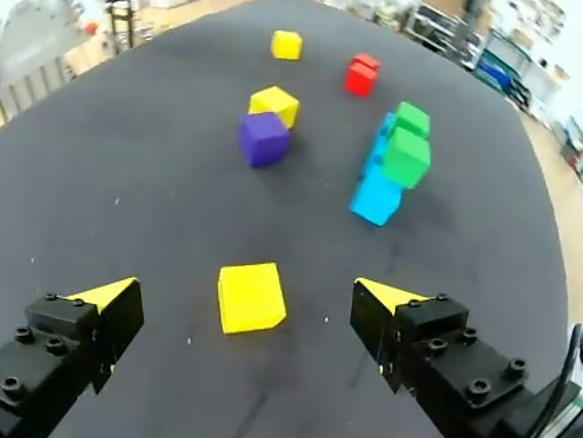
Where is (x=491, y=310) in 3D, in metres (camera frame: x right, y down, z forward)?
(0.179, 0.087, 0.207)

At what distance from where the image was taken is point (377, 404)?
0.151 metres

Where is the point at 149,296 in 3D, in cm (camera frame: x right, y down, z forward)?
(-8.2, 4.8, 15.5)

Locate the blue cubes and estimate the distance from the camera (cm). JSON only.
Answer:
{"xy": [375, 194], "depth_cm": 21.1}

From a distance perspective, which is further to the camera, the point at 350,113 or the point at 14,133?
the point at 350,113

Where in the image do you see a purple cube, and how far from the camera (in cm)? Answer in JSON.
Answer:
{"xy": [264, 138], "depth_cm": 20.8}

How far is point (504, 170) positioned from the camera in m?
0.342

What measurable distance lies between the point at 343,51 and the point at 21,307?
0.513 meters

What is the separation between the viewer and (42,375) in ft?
0.124

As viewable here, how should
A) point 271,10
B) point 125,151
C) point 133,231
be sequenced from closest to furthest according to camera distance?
1. point 133,231
2. point 125,151
3. point 271,10

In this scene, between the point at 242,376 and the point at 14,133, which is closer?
the point at 242,376

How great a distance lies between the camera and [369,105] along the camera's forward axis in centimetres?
33.0

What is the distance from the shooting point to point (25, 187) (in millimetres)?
161

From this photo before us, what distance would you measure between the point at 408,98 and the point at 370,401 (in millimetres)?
376

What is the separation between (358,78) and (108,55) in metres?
1.941

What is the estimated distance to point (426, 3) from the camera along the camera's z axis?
266.3 cm

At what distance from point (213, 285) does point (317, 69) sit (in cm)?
31.1

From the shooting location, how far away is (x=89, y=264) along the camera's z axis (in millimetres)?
152

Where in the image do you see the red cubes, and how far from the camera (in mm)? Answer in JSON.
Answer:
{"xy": [361, 72], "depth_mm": 317}

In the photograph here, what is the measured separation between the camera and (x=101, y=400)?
11.2 cm

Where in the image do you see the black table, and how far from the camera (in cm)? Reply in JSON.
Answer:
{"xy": [111, 162], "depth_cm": 19.8}
